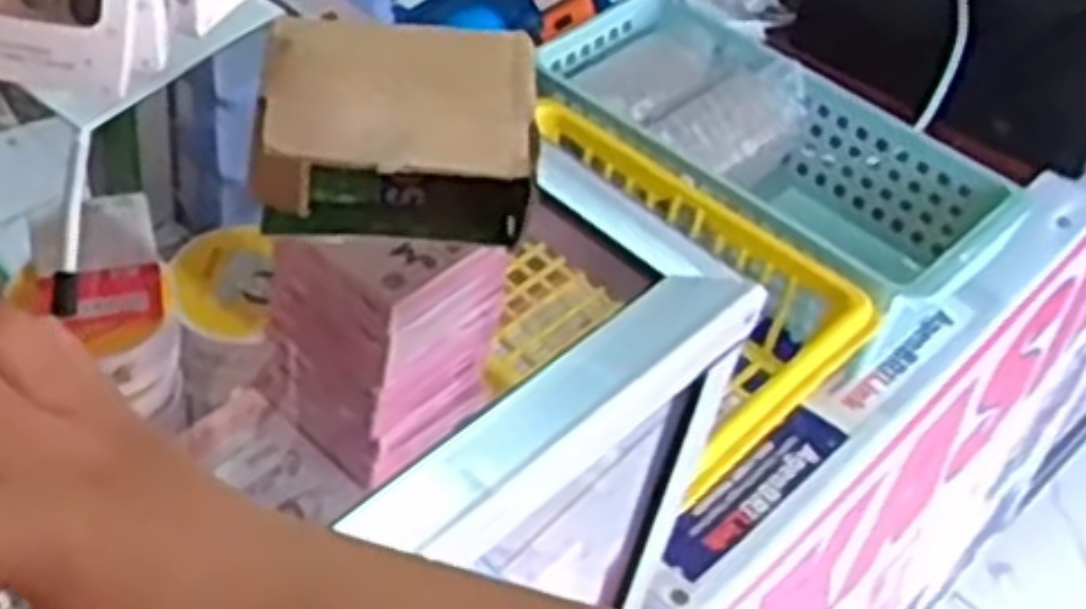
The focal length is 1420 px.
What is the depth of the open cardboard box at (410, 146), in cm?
53.6
